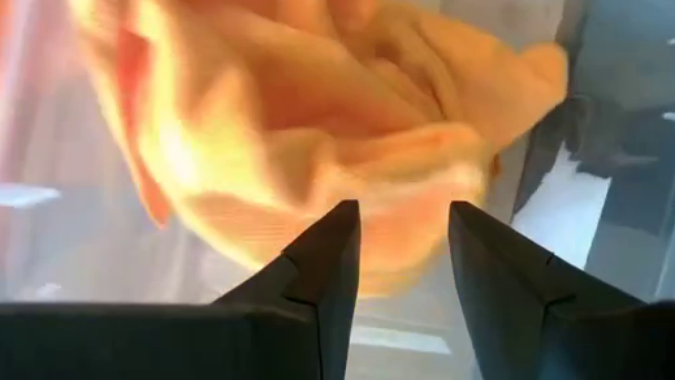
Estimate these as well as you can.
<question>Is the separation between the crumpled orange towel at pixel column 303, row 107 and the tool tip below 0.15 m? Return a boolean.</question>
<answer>true</answer>
